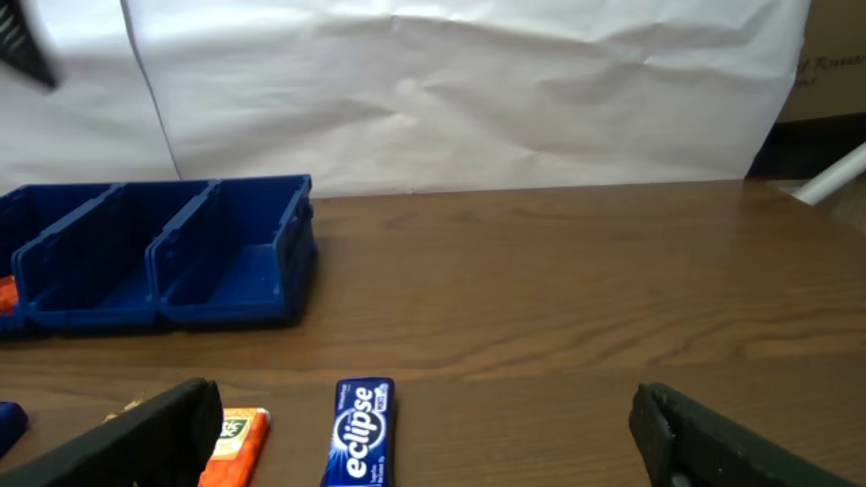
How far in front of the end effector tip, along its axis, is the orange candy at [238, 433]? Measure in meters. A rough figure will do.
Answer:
0.11 meters
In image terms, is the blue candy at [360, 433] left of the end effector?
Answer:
yep
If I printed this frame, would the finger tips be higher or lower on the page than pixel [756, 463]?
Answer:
higher
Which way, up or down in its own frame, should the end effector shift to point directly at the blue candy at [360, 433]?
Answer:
down
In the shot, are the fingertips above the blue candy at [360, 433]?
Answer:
yep
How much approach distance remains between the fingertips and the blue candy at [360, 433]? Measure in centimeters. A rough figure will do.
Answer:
10 centimeters
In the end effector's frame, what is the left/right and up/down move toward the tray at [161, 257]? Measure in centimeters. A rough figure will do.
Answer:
left by 22 centimeters and down by 10 centimeters
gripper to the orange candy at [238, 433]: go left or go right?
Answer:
left
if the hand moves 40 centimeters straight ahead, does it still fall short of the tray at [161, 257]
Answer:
nope
